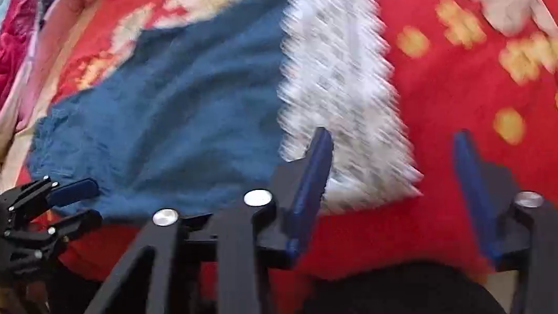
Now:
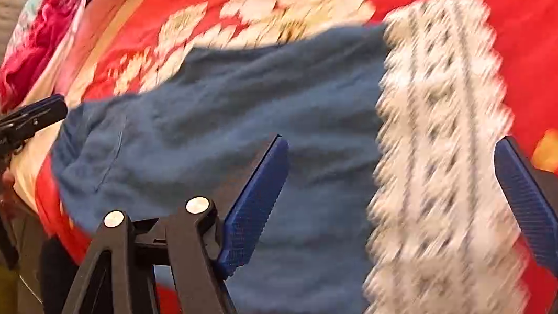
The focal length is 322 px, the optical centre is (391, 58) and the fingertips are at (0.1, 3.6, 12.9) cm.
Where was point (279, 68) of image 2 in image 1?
[212, 29]
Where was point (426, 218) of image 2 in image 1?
[319, 91]
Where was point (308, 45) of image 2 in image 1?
[232, 6]
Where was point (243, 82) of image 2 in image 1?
[185, 44]
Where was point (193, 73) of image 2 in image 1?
[144, 53]
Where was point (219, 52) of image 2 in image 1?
[165, 31]
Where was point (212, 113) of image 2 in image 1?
[162, 76]
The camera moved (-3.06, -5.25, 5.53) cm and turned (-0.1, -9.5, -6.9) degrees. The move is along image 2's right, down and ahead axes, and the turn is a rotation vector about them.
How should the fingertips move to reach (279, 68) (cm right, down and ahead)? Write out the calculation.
Match in image 1: (212, 29)
Lens distortion: too large to triangulate
Depth by eye ≈ 22.7 cm
Right of the camera ≈ -8.3 cm
Down from the camera ≈ 0.8 cm
Offset = (right, down, depth) − fingertips = (-8.3, 0.8, 22.7) − (0.1, 3.6, 12.9) = (-8.4, -2.8, 9.8) cm
Would the fingertips close on that exact spot? no
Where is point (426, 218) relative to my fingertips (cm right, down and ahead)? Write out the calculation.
Match in image 1: (319, 91)
Lens distortion: too large to triangulate
Depth by eye ≈ 13.1 cm
Right of the camera ≈ 1.5 cm
Down from the camera ≈ 7.2 cm
Offset = (right, down, depth) − fingertips = (1.5, 7.2, 13.1) − (0.1, 3.6, 12.9) = (1.4, 3.6, 0.2) cm
Would the fingertips close on that exact spot? no
